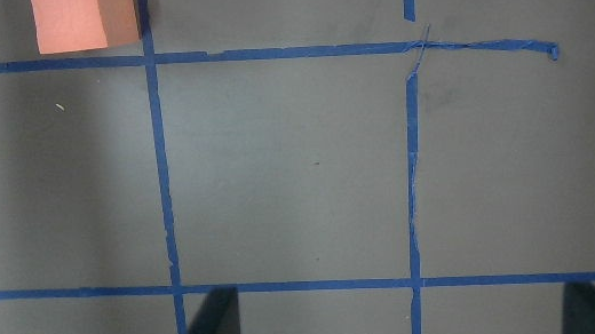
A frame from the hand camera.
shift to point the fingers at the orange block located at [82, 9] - 239 millimeters to the left and 107 millimeters up
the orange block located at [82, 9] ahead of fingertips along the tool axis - 282 millimeters
